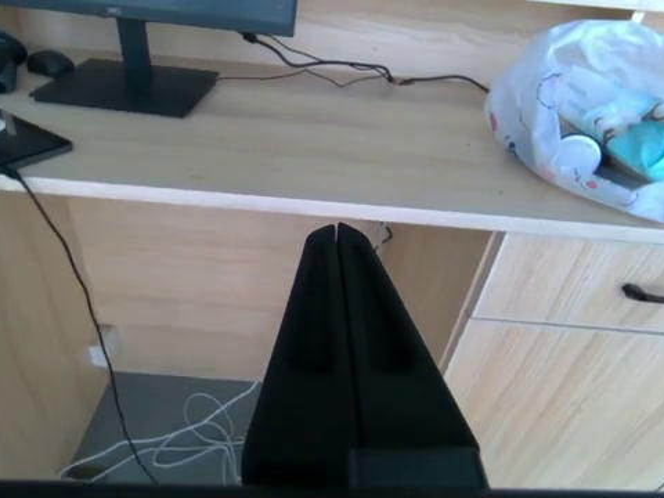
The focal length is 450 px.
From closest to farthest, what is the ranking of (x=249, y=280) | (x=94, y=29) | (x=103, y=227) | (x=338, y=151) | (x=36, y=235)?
(x=338, y=151) → (x=94, y=29) → (x=36, y=235) → (x=103, y=227) → (x=249, y=280)

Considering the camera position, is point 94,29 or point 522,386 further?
point 94,29

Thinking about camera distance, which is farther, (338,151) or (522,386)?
(522,386)

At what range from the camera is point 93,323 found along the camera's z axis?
1.192m

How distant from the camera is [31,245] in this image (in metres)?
0.890

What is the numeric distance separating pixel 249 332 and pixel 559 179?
0.950 metres

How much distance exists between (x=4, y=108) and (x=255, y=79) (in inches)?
14.74

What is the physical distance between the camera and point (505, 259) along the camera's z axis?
528mm

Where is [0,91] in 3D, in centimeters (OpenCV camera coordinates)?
(-45.9, -21.9, 62.3)

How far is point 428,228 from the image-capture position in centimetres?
75.3

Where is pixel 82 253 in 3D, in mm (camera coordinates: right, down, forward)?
(-602, 14, 1090)

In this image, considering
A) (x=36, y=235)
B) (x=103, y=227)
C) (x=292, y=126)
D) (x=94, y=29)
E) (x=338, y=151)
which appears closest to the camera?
(x=338, y=151)

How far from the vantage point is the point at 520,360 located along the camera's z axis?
632 mm

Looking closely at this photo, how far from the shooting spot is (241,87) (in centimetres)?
74.7

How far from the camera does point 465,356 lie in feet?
2.050

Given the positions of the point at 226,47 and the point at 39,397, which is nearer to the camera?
the point at 226,47

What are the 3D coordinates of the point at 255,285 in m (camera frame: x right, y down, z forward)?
(-0.190, 0.100, 1.178)

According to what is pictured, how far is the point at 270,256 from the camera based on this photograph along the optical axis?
1.121 meters

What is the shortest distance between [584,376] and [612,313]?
4.91 inches

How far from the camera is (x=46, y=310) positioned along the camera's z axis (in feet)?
3.177

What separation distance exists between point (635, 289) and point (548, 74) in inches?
10.82

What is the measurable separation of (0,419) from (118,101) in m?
0.681

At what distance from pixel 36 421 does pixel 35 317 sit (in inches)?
9.63
